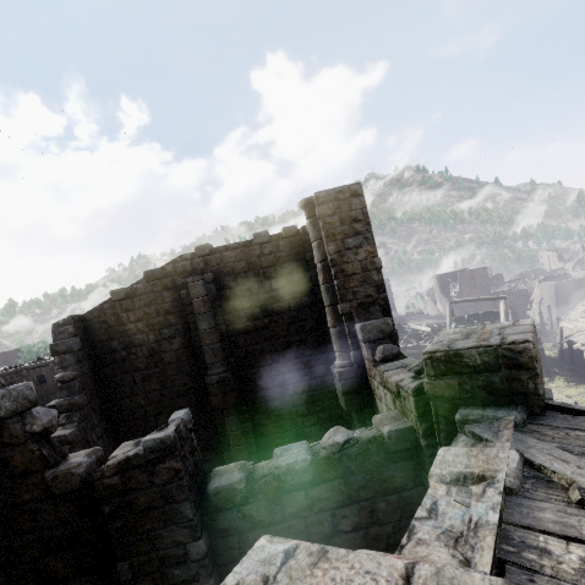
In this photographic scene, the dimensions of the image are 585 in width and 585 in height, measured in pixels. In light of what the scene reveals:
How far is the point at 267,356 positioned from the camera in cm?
1551

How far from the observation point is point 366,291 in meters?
10.6

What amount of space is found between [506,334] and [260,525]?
478 cm

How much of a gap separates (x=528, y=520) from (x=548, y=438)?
158 cm

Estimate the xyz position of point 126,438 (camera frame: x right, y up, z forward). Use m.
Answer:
(-6.65, -5.89, 15.17)

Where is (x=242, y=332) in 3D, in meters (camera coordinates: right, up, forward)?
(-1.97, -1.63, 15.47)

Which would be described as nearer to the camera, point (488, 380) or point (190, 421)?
point (488, 380)

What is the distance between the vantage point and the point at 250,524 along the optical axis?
6.14 meters

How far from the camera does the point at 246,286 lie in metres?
15.5

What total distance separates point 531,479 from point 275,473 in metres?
3.85

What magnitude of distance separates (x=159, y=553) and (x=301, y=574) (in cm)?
517

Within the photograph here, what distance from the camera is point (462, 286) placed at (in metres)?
57.8

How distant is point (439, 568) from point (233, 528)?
547 cm

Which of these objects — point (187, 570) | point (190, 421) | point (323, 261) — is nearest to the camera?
point (187, 570)

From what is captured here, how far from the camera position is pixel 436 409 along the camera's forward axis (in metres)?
5.24

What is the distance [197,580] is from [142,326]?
35.8ft

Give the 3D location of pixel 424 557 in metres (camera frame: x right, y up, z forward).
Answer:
(0.93, -1.87, 2.62)

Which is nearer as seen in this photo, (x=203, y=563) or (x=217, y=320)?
(x=203, y=563)

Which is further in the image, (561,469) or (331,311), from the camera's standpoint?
(331,311)

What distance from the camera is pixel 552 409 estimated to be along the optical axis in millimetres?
4791

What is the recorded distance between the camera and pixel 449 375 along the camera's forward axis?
5.12 metres

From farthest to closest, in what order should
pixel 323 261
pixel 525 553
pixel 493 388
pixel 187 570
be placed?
pixel 323 261 > pixel 187 570 > pixel 493 388 > pixel 525 553

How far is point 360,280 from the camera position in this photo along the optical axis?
10628mm
